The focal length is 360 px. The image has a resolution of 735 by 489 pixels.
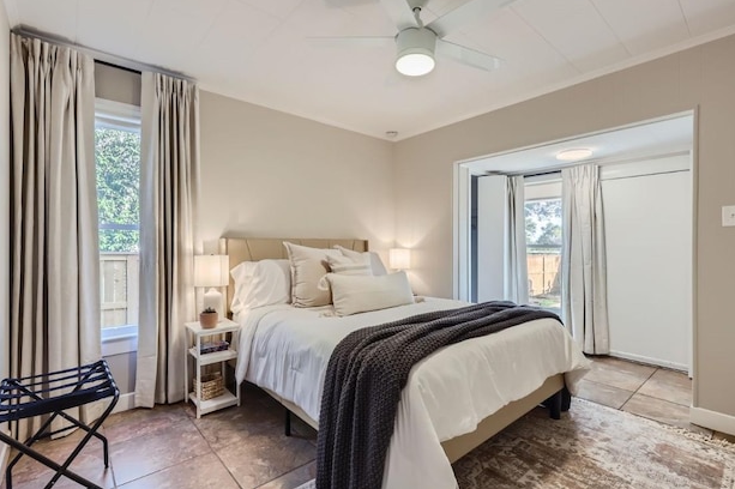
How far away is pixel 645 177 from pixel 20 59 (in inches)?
210

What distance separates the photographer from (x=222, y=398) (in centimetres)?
269

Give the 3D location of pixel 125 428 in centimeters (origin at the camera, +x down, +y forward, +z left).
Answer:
(122, 239, 161)

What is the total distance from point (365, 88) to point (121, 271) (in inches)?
98.1

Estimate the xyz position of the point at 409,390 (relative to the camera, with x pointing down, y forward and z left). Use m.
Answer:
(0.60, 1.50, -0.17)

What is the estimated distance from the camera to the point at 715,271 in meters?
2.39

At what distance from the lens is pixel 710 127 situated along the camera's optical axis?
240 cm

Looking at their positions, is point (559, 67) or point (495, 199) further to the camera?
point (495, 199)

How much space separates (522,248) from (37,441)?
5.01m

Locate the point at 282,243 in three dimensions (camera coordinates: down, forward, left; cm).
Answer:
(-1, 340, 80)

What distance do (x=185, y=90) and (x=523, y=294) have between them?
176 inches

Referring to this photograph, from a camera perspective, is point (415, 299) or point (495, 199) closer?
point (415, 299)

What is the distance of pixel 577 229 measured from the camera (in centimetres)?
419

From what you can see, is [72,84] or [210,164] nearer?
[72,84]

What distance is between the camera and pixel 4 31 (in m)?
1.98

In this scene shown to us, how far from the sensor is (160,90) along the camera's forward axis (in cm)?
274

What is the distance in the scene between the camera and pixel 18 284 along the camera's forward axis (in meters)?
2.14

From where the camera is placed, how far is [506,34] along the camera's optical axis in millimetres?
2340

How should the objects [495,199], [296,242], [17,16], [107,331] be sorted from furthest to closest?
[495,199]
[296,242]
[107,331]
[17,16]

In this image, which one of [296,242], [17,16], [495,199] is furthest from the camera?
[495,199]

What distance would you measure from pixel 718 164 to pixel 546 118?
4.02 ft

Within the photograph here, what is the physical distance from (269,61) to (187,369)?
7.86 feet

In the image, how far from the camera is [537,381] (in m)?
2.14
